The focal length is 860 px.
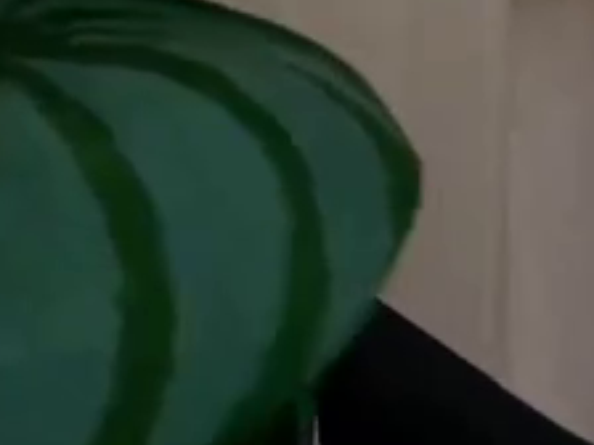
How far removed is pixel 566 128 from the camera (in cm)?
33.4

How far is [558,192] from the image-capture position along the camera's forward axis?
329 mm

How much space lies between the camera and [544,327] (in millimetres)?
319

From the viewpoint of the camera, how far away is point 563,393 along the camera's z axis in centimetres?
31.5
